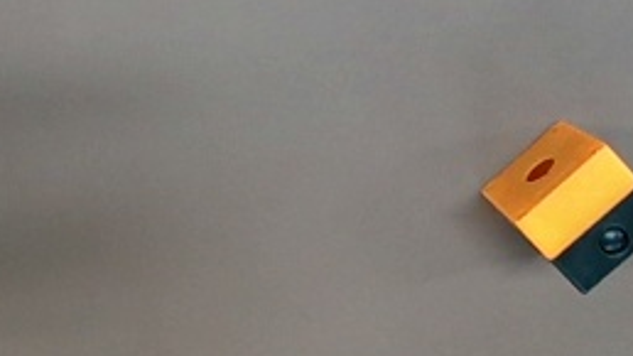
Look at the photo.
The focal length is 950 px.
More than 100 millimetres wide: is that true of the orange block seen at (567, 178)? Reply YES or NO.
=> NO.
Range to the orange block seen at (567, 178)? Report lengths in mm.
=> 565
